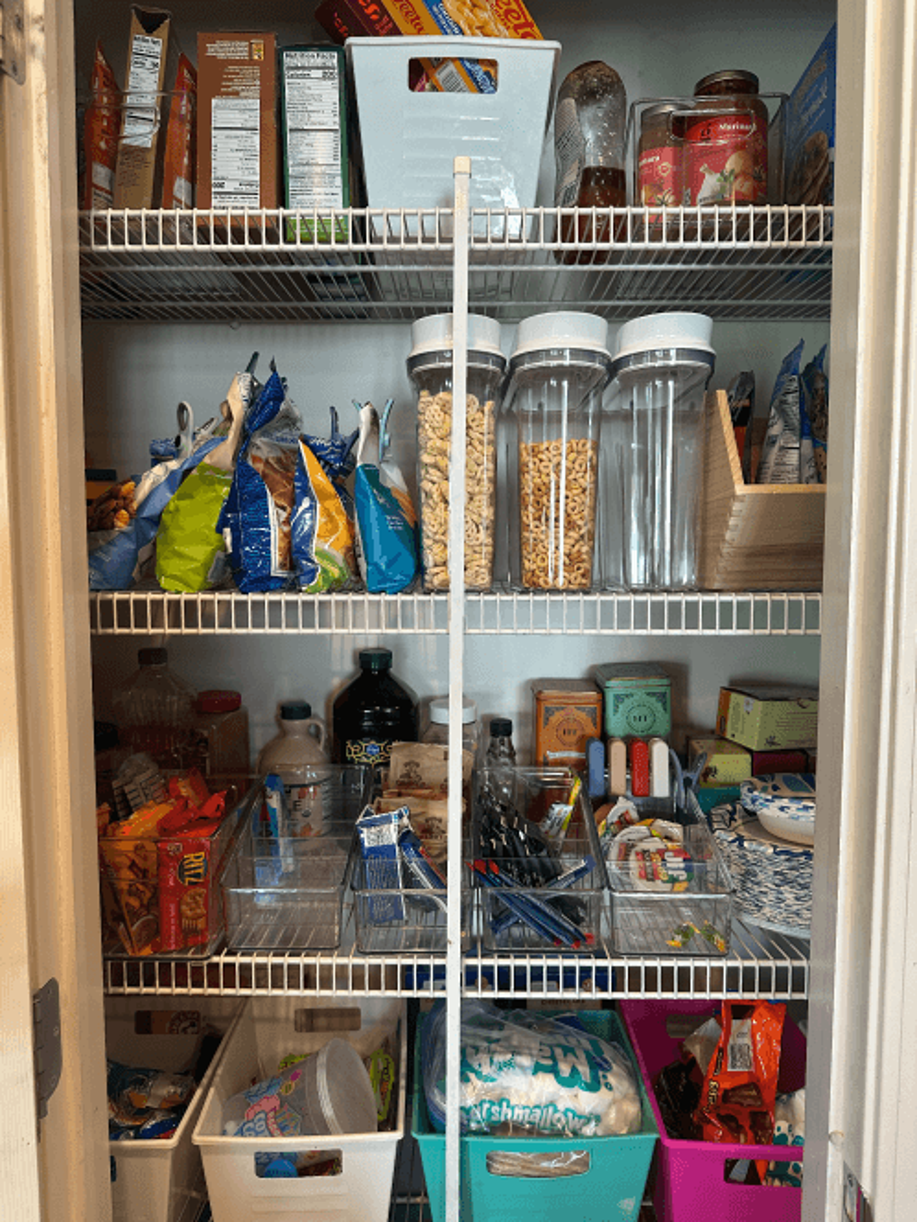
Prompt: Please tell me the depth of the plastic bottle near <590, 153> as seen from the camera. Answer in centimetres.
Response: 117.0 cm.

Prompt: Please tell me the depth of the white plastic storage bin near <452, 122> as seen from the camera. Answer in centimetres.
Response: 109.5 cm.

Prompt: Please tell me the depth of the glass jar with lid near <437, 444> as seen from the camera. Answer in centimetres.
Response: 114.9 cm.

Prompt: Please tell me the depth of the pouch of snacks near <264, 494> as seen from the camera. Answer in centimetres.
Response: 111.4 cm.

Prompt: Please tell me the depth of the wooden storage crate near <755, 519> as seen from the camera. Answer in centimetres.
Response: 108.8 cm.

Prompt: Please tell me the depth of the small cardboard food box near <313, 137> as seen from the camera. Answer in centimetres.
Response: 112.3 cm.

